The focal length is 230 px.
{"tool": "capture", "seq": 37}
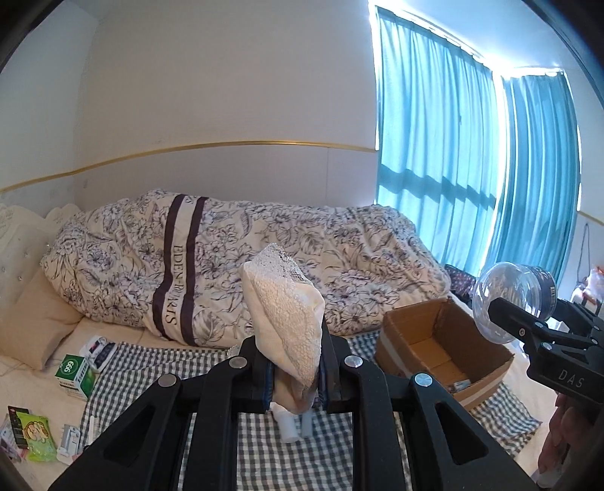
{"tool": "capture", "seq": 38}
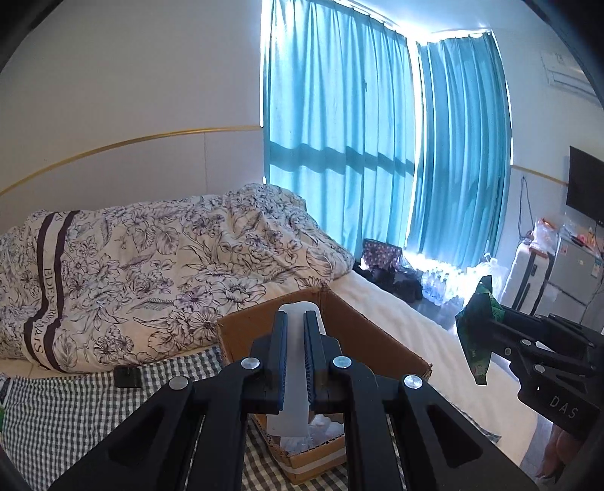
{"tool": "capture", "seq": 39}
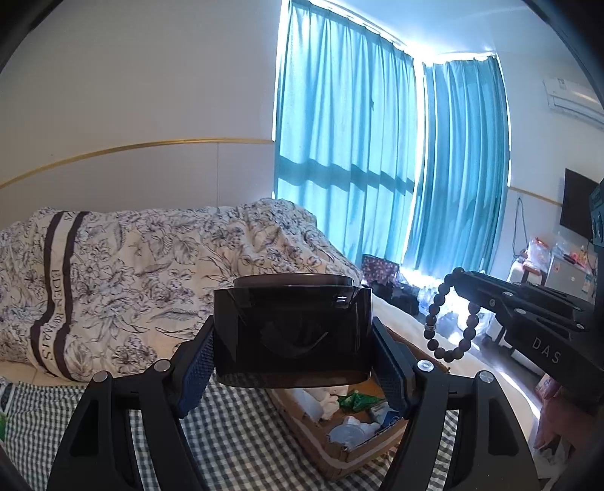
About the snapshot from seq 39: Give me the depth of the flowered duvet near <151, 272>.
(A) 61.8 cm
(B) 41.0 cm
A
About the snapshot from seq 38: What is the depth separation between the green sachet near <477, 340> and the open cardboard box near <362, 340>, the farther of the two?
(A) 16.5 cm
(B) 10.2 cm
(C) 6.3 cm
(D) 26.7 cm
D
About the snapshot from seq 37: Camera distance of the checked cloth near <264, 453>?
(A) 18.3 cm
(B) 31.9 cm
B
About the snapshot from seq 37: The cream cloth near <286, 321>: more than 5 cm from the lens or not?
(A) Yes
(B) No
A
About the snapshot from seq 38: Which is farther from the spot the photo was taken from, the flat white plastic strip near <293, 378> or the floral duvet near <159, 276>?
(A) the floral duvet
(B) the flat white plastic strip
A
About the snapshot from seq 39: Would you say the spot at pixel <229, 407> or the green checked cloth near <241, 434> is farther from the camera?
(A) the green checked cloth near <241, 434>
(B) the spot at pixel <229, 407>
B
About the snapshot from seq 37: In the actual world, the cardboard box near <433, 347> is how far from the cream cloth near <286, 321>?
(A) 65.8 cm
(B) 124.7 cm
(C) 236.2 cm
A
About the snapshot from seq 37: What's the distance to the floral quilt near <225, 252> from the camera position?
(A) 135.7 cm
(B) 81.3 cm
B
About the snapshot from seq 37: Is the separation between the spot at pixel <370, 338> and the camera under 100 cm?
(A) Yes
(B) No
A
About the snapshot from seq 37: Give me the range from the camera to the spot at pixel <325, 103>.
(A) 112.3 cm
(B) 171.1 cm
A
